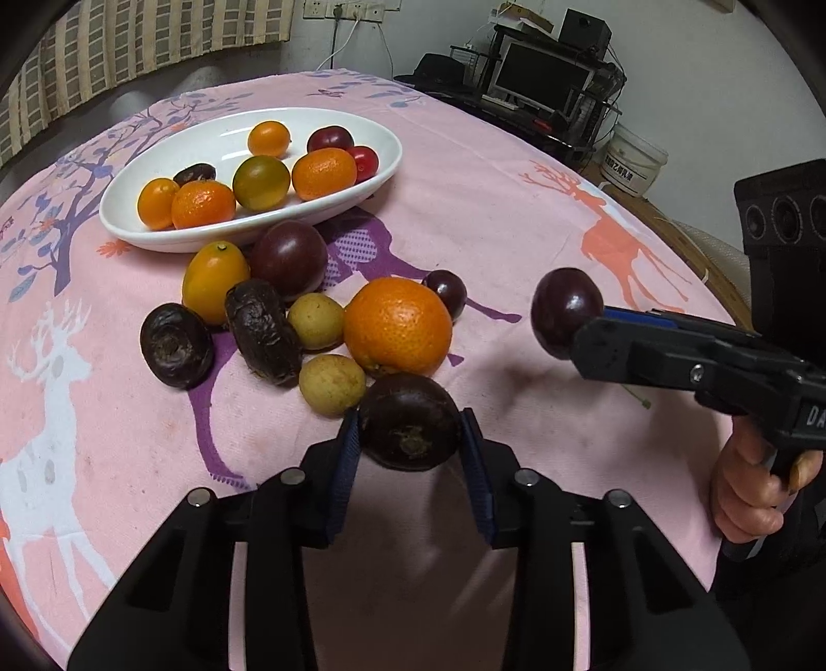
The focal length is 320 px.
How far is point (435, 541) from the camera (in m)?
0.102
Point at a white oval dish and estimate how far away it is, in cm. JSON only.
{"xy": [216, 141], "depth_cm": 24.2}
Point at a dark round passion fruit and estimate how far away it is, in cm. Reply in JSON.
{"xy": [408, 418], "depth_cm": 10.2}
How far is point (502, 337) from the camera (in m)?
0.167
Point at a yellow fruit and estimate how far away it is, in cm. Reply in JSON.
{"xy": [219, 266], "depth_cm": 12.0}
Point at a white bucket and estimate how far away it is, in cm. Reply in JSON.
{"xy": [632, 161], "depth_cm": 86.7}
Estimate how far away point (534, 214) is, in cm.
25.5
